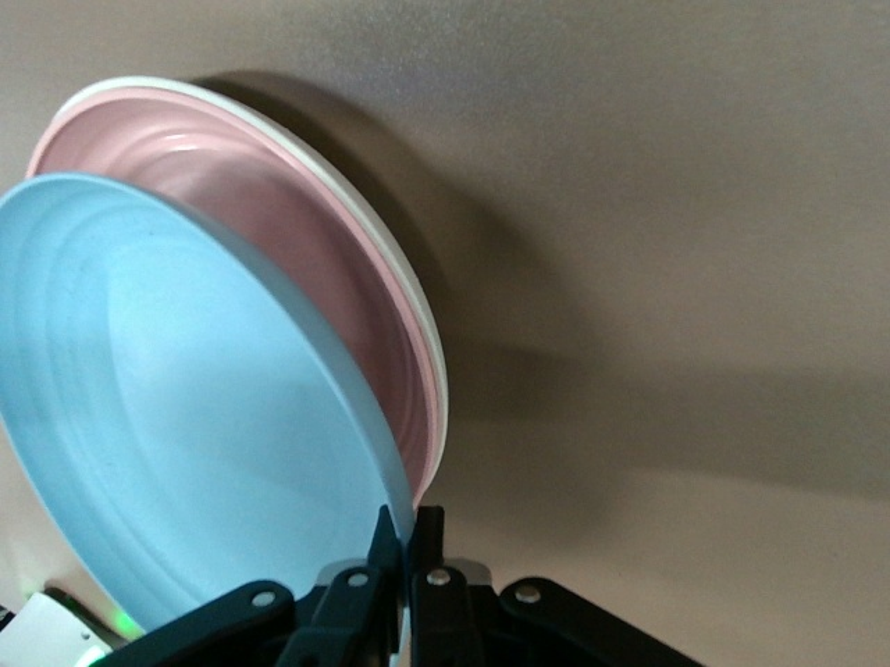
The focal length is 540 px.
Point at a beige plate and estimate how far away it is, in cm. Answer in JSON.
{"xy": [412, 288], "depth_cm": 15.4}
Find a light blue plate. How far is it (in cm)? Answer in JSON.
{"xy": [182, 430], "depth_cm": 19.4}
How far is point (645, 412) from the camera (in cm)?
17.8
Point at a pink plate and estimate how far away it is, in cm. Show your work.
Pixel: (299, 228)
Edge pixels: (83, 89), (446, 398)
Span in the image = sqrt((446 - 83)^2 + (398 - 89)^2) = 477 px
Actual span ≈ 15.6 cm
Depth = focal length * actual span / span in the image = 540 * 15.6 / 477 = 17.7 cm
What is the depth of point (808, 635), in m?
0.193
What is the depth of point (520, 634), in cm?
10.4
